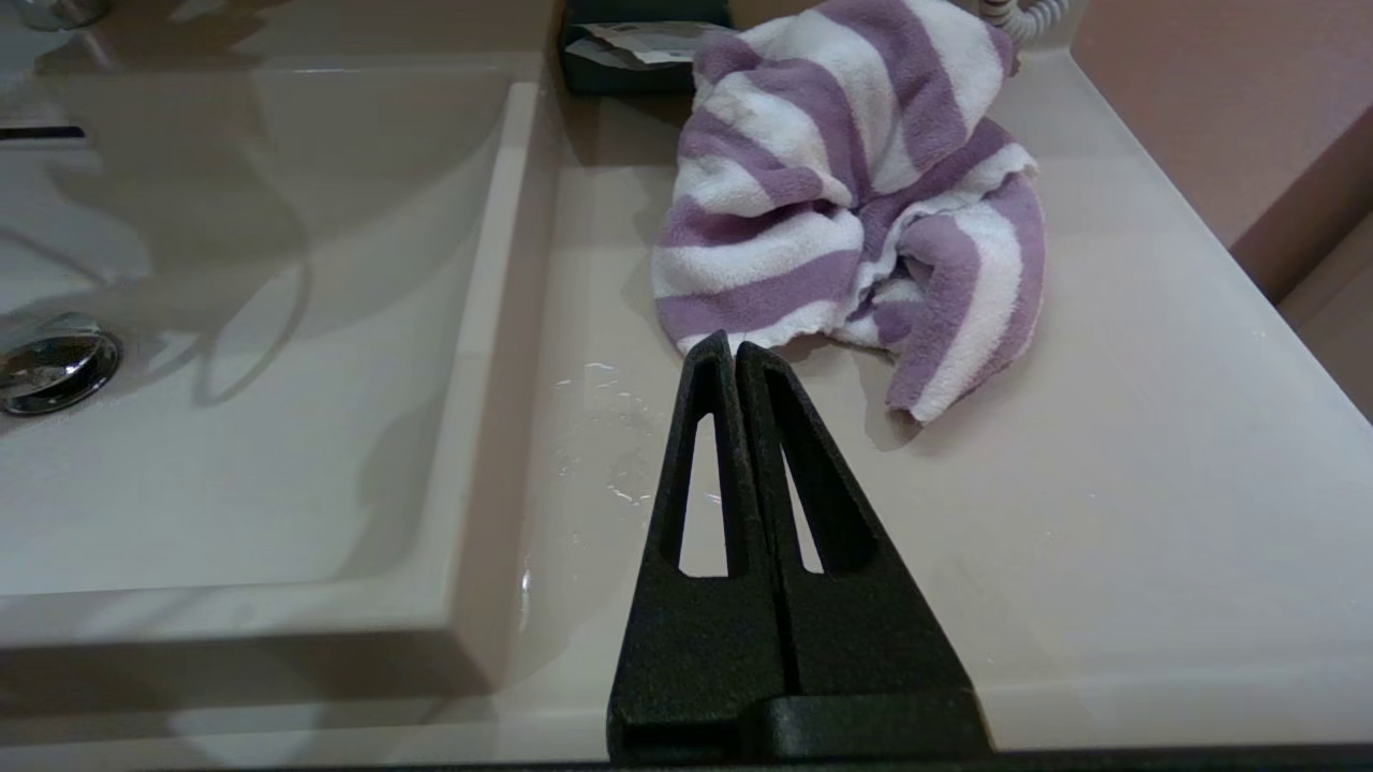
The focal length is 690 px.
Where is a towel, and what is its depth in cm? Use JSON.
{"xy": [855, 223], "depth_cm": 31.2}
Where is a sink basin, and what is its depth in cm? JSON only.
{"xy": [279, 221], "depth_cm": 41.6}
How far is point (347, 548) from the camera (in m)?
0.295
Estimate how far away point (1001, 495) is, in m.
0.270
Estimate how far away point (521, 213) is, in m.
0.311
